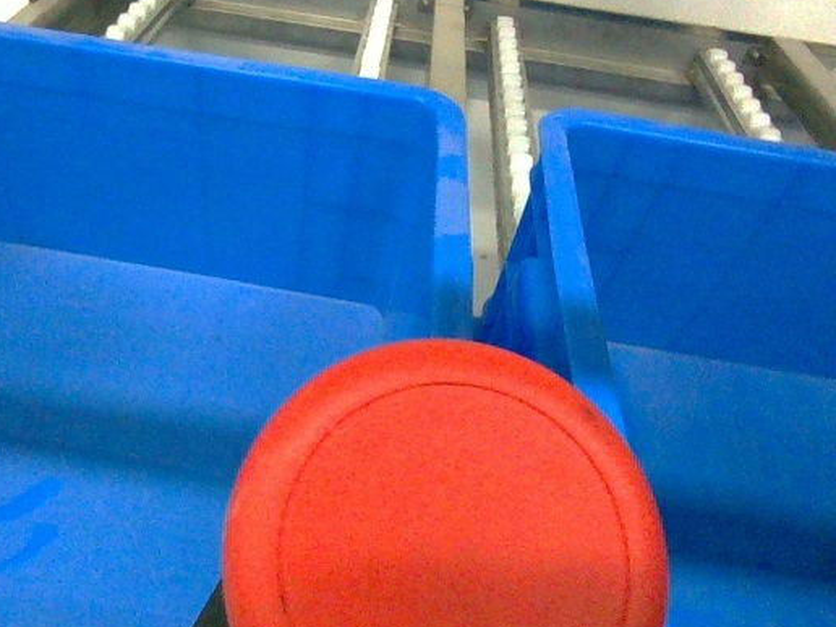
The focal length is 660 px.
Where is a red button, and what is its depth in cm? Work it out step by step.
Location: (446, 538)
Endpoints: (226, 533), (663, 533)
Apparent size = 663 - 226 = 437 px
Actual size ~ 4.4 cm
Depth = focal length * actual size / apparent size = 660 * 4.4 / 437 = 6.6 cm
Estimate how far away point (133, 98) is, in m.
0.357
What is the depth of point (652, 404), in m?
0.424
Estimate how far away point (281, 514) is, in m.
0.065
